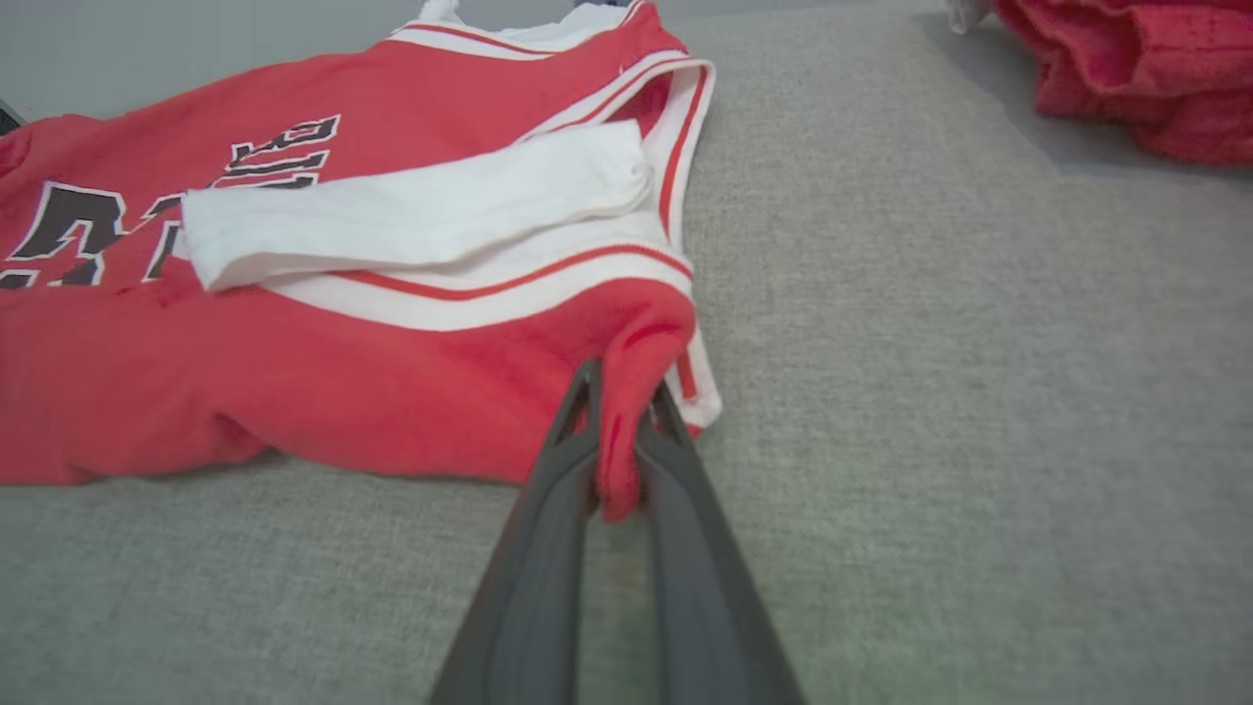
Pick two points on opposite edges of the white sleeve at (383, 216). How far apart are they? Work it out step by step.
Real span: about 12.9 cm
Edge pixels: (186, 248), (650, 173)
Apparent span = sqrt((650 - 186)^2 + (248 - 173)^2) = 470 px
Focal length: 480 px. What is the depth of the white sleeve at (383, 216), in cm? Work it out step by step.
Depth = focal length * real span / apparent span = 480 * 12.9 / 470 = 13.2 cm
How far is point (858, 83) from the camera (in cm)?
18.8
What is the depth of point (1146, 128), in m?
0.140
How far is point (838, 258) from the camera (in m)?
0.133
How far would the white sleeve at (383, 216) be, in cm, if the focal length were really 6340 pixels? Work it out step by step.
Depth = focal length * real span / apparent span = 6340 * 12.9 / 470 = 174.0 cm
